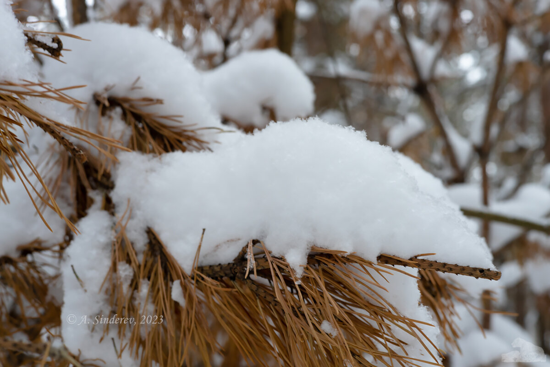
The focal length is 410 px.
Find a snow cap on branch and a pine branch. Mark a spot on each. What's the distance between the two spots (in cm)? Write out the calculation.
Snow cap on branch: at (291, 201), depth ≈ 20.5 cm
Pine branch: at (317, 260), depth ≈ 20.5 cm
Difference across the image ≈ 3.3 cm
Depth difference = 20.5 − 20.5 = 0.0 cm
Straight-line distance = √(difference across the image² + depth difference²) = √(3.3² + 0.0²) = 3.3 cm
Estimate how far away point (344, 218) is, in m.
0.19
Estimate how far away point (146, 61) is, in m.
0.29
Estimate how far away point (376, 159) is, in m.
0.21
